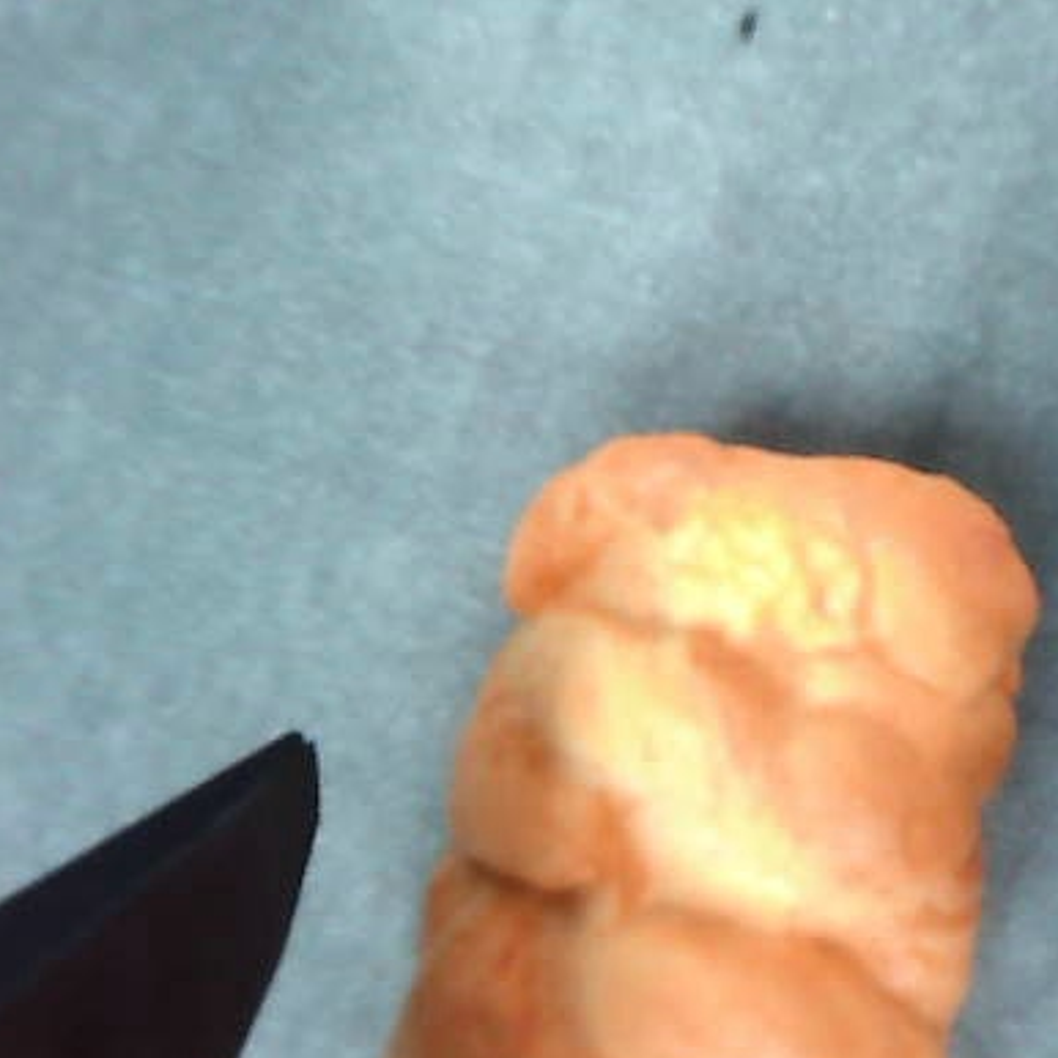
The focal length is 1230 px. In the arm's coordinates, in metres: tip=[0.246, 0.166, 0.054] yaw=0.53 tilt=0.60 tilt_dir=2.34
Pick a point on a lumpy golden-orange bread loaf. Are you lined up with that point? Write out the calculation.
Lumpy golden-orange bread loaf: pixel (733, 790)
Going straight down, the gripper lands at: (705, 769)
Offset right in the picture ≈ 0.004 m
Offset up in the picture ≈ -0.001 m
Picture right, in the arm's axes = (cos(yaw), sin(yaw)) = (cos(0.53), sin(0.53)) = (0.863, 0.506)
Picture up, in the arm's axes = (-sin(yaw), cos(yaw)) = (-0.506, 0.863)
Move = offset right · picture right + offset up · picture up = 0.004 · (0.863, 0.506) + (-0.001) · (-0.506, 0.863) = (0.004, 0.001) m
New position = tip + move = (0.246, 0.166) + (0.004, 0.001) = (0.250, 0.167) m
Length of the move = √(0.004² + 0.001²) = 0.004 m
Lined up (within 0.02 m)? 0.004 < 0.02, so yes
